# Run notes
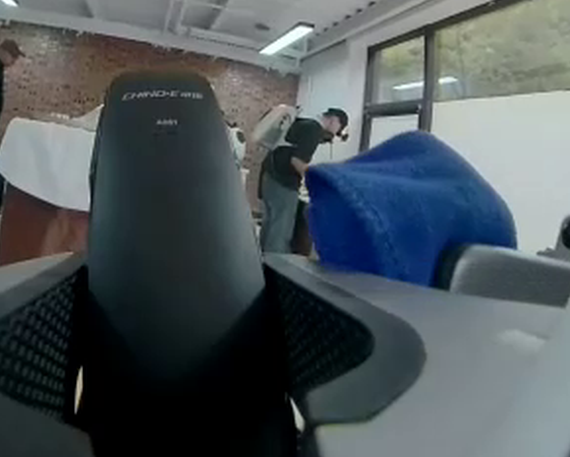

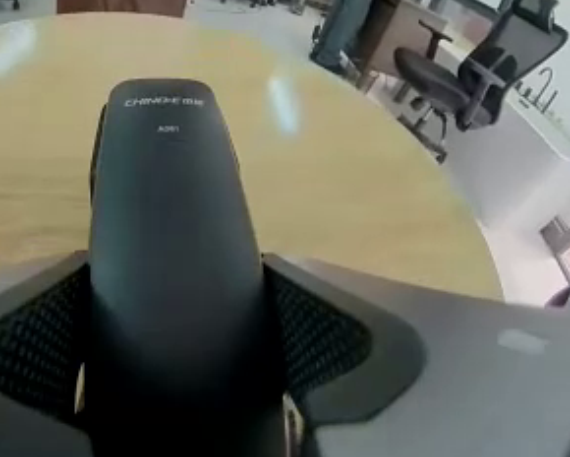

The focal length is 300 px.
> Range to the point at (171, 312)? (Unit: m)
0.10
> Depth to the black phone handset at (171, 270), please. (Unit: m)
0.10
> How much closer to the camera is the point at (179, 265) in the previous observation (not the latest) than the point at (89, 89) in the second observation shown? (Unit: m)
0.10
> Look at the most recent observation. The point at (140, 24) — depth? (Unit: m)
0.30
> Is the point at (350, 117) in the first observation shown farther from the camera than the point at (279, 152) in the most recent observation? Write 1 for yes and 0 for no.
1
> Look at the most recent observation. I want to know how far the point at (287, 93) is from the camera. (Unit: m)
0.33
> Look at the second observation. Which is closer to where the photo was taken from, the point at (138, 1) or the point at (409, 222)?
point at (409, 222)
